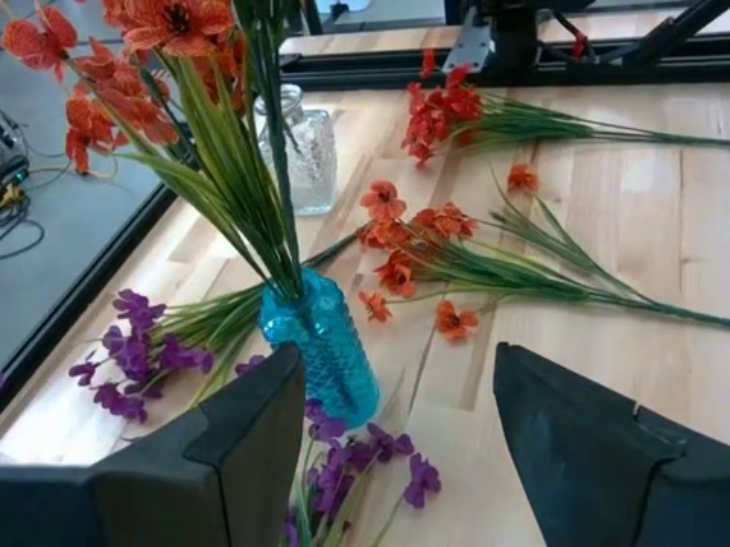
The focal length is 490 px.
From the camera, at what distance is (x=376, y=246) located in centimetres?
47.4

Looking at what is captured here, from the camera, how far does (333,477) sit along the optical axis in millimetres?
312

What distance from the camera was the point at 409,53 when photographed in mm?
700

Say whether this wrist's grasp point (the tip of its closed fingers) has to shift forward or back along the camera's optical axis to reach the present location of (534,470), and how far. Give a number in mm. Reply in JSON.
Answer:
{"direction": "back", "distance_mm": 22}

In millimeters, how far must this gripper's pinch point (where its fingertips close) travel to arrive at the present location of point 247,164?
126

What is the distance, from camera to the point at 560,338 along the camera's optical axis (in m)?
0.373

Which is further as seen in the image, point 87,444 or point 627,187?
point 627,187

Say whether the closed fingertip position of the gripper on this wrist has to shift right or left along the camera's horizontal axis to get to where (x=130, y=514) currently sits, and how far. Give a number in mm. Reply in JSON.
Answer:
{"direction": "left", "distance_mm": 27}

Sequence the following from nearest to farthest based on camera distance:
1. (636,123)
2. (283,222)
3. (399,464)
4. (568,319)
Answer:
(283,222) → (399,464) → (568,319) → (636,123)

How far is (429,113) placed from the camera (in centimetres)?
53.3

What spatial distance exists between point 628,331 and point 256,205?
0.295 m

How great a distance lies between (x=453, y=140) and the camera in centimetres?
56.5

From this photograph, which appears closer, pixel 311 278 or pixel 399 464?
pixel 311 278

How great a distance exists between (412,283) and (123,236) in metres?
0.340

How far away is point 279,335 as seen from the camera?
0.932 ft

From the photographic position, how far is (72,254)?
2054 millimetres

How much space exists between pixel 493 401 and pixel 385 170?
30.0cm

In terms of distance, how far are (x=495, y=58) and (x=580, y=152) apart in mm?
191

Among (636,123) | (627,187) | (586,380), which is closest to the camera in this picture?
(586,380)

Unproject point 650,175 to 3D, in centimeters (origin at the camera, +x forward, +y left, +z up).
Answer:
(46.7, -26.9, 9.3)

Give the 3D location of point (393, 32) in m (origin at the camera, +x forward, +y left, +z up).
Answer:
(0.780, -0.044, 0.381)

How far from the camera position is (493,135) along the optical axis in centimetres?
54.6

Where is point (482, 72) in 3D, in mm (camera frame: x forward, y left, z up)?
(624, -148, 254)

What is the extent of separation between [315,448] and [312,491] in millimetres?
49

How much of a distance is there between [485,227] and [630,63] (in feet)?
0.935

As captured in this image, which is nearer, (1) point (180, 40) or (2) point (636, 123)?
(1) point (180, 40)

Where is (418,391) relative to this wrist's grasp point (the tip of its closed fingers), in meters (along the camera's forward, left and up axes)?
(0.260, -0.032, -0.068)
